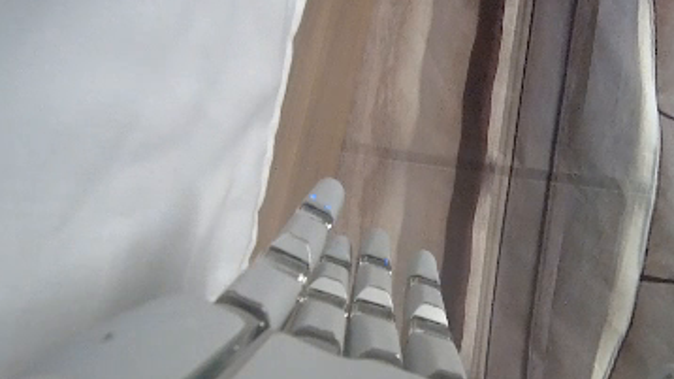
Q: How far apart, point to point, are the spot at <136, 80> and the spot at <128, 204>?
A: 10 cm B: 6 cm C: 3 cm D: 4 cm
A: D
Q: I'm trying to figure out if the spot at <516, 202> or the spot at <224, 164> is closer to the camera. Which?
A: the spot at <516, 202> B: the spot at <224, 164>
A: B
Q: Which one is more distant from the lens: the spot at <81, 131> or the spot at <128, 204>?
A: the spot at <128, 204> B: the spot at <81, 131>
A: A
Q: How far into the scene is the spot at <373, 225>, counting from the camera?
A: 52 cm B: 166 cm C: 93 cm
A: A
